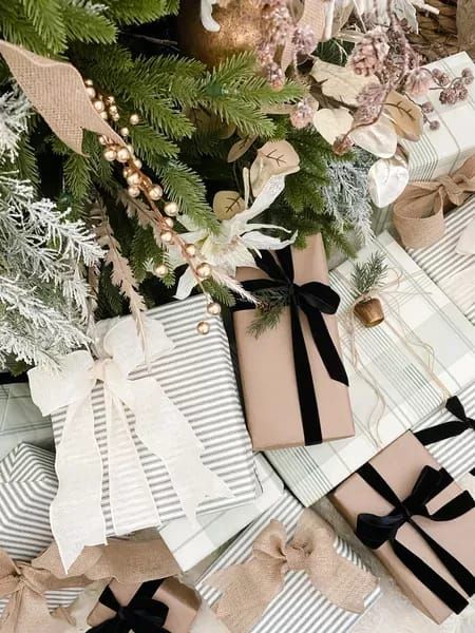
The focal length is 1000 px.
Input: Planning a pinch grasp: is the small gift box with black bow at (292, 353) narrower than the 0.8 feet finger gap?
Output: yes
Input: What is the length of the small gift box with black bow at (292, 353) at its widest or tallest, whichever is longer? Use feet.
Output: 0.9
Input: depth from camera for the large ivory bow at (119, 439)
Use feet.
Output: 4.4
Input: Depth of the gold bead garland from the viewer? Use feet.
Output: 3.3
